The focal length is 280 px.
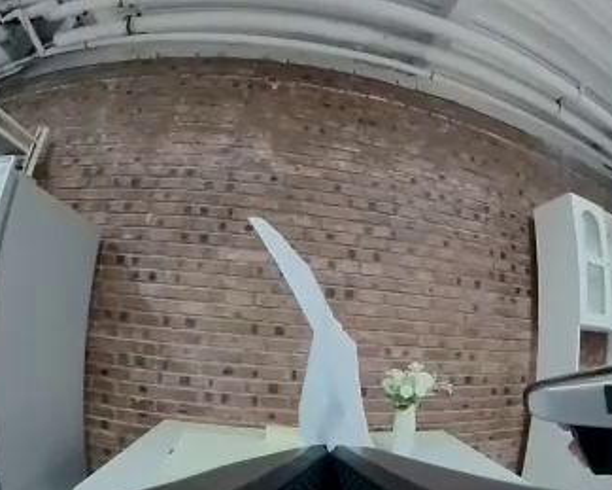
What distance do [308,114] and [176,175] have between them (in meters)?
0.702

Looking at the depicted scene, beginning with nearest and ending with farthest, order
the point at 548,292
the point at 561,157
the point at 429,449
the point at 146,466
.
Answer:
the point at 146,466, the point at 429,449, the point at 548,292, the point at 561,157

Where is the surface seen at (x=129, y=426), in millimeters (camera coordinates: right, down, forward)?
(-765, 711, 943)

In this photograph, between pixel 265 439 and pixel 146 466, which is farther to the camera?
pixel 265 439

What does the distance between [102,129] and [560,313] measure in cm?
248.7

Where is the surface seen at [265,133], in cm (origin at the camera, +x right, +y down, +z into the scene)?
(-19.7, -54.1, 139.0)

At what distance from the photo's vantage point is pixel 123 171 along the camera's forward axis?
4.167 ft

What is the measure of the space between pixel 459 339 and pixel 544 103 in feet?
5.168

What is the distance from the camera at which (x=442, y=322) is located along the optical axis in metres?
1.202

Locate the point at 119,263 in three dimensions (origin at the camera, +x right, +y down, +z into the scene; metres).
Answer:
(-0.804, 0.052, 1.144)

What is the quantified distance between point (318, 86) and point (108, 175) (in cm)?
113.8

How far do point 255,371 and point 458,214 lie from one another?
4.085ft

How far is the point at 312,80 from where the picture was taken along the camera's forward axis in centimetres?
153.3

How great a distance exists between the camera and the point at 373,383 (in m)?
1.091

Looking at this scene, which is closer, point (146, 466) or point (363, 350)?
point (146, 466)

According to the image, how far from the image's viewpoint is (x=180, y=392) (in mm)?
1011

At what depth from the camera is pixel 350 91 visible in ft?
5.048

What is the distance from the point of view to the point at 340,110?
58.46 inches

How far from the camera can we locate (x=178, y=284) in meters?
1.142

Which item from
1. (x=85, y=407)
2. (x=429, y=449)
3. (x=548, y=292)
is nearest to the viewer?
(x=429, y=449)

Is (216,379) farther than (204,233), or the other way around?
(204,233)

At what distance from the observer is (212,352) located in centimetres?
107.1

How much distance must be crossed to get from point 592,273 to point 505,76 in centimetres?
121.4
